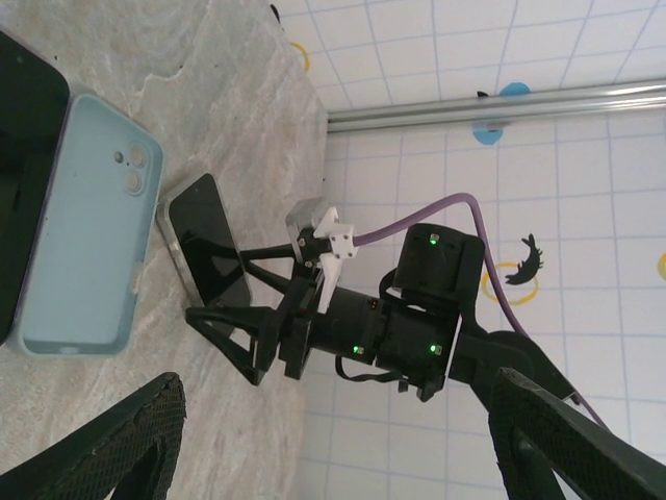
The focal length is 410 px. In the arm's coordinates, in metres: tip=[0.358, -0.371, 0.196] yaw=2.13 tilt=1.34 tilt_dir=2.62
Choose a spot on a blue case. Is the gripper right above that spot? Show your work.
Blue case: pixel (83, 250)
Where the gripper would land: left of the picture
Error right in the picture ≈ 0.100 m
Error up in the picture ≈ 0.034 m
Picture right, in the arm's axes = (cos(yaw), sin(yaw)) = (cos(2.13), sin(2.13)) = (-0.531, 0.848)
Picture up, in the arm's axes = (-sin(yaw), cos(yaw)) = (-0.848, -0.531)
Move = error right × picture right + error up × picture up = 0.100 × (-0.531, 0.848) + 0.034 × (-0.848, -0.531) = (-0.082, 0.067) m
Goal = tip + move = (0.358, -0.371) + (-0.082, 0.067) = (0.276, -0.304) m
Distance to move = √((-0.082)² + 0.067²) = 0.106 m
Lined up (within 0.02 m)? 0.106 ≥ 0.02, so no
